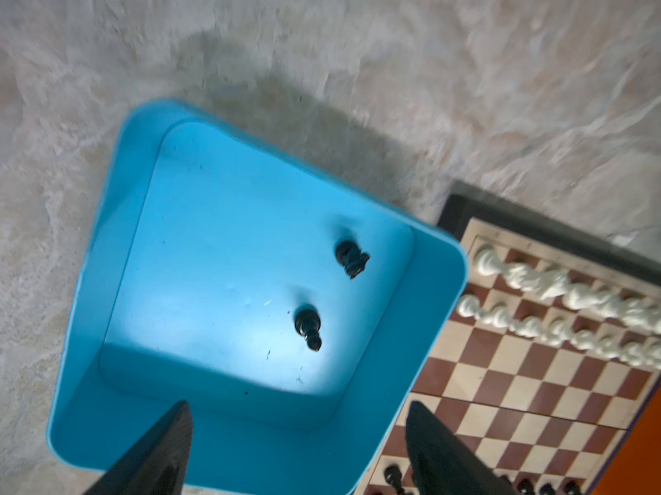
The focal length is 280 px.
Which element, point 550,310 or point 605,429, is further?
point 605,429

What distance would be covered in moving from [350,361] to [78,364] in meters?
0.181

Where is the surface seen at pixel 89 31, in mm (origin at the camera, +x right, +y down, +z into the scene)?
(-128, -107, 137)

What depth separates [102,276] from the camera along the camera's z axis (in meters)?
0.132

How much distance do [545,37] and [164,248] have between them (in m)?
0.284

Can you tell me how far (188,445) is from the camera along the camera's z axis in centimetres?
8.3

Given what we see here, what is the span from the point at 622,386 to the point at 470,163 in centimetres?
26.7

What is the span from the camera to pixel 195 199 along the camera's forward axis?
16.8 centimetres

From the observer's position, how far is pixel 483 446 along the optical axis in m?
0.271

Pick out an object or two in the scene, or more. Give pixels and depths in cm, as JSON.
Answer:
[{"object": "blue tray", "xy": [208, 235], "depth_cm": 17.5}]

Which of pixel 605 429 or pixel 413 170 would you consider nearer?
pixel 413 170

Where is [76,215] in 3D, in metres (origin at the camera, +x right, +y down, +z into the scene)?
(-0.155, -0.018, 0.153)

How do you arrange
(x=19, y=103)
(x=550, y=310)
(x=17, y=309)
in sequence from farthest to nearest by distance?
(x=550, y=310)
(x=17, y=309)
(x=19, y=103)

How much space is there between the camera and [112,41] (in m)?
0.141

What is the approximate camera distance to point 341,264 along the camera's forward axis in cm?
19.9

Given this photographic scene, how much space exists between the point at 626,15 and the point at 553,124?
75mm

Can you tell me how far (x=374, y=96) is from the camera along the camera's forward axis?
18.6 centimetres

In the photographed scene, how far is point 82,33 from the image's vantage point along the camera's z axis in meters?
0.136
